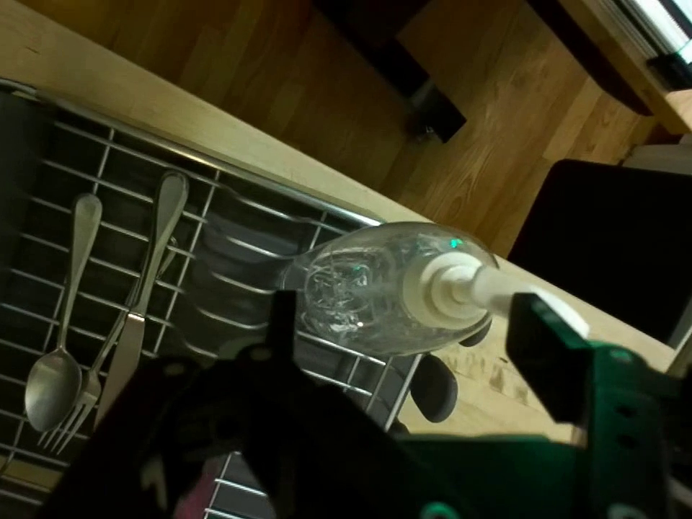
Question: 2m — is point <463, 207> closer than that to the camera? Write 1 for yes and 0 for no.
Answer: 1

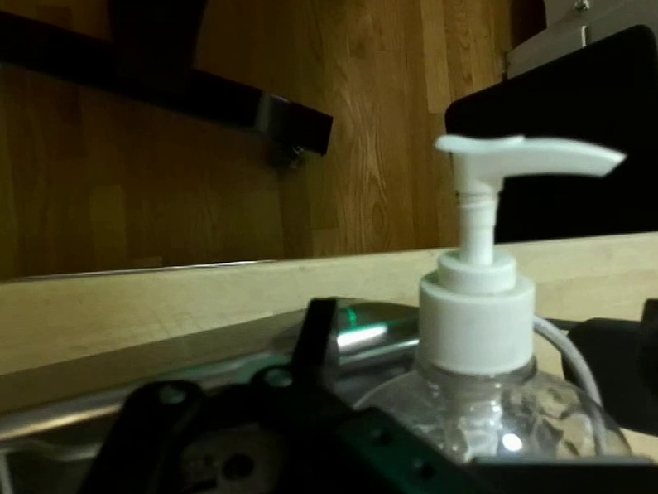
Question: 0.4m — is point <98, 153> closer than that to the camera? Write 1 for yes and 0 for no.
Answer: 0

